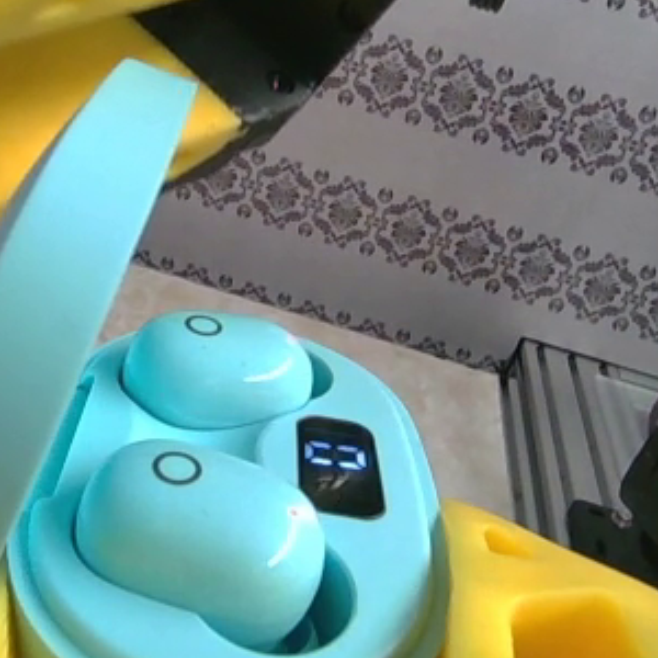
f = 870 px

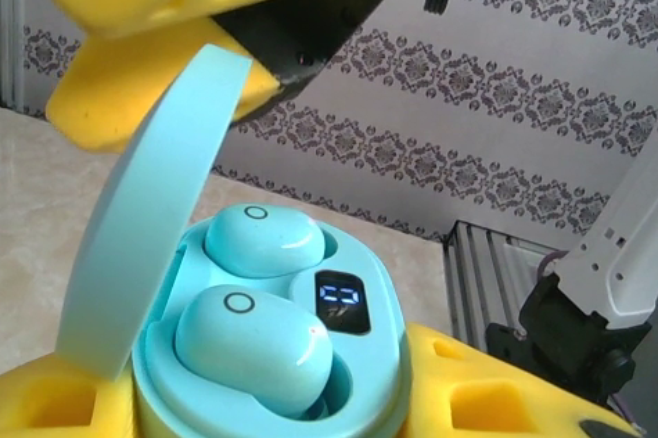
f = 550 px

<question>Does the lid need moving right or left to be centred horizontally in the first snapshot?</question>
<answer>Right</answer>
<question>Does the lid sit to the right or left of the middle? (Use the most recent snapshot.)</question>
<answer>Left</answer>
